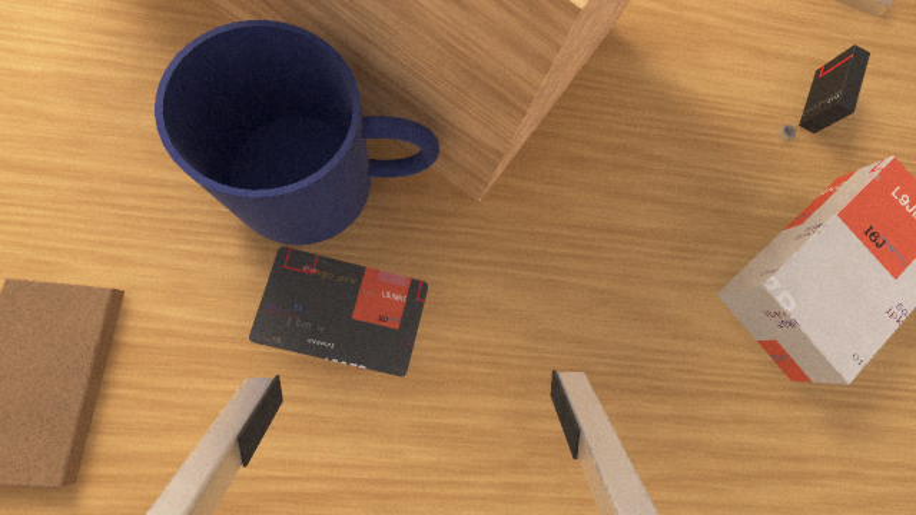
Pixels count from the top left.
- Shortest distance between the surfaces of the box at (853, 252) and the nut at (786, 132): 40 millimetres
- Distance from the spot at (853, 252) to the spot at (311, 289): 307 millimetres
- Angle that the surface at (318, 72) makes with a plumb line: 0°
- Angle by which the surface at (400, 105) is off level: 90°
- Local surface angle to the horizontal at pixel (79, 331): 0°
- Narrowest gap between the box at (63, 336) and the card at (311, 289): 66 millimetres
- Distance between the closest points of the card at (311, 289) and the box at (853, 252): 179 millimetres
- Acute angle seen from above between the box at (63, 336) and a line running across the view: 85°
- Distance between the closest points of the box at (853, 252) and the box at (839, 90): 34 millimetres
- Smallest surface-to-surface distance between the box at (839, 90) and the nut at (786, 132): 9 millimetres
